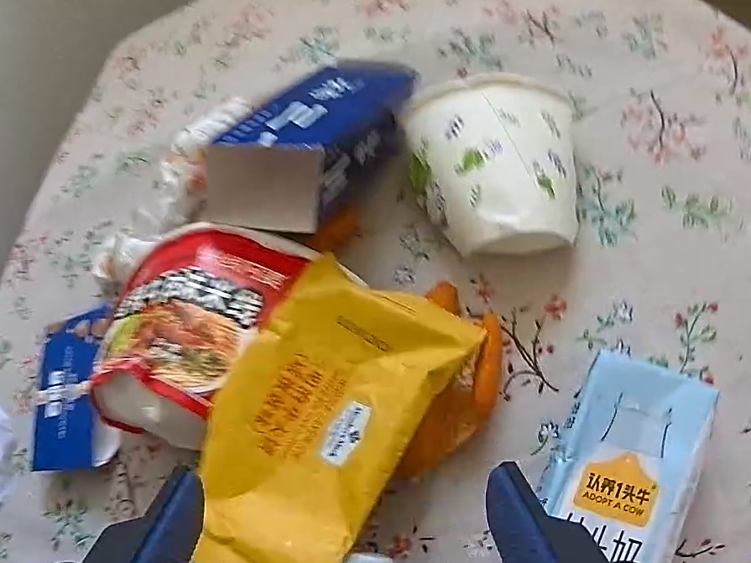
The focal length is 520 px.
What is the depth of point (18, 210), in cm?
49.4
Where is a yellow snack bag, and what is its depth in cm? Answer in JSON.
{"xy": [320, 405], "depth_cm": 18.4}
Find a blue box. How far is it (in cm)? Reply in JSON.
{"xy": [288, 167], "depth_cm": 19.1}
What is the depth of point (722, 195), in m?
0.198
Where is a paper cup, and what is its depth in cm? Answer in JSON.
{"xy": [488, 140], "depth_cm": 20.4}
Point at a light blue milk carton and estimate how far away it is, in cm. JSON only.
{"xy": [623, 470], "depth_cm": 15.0}
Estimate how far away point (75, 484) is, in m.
0.253
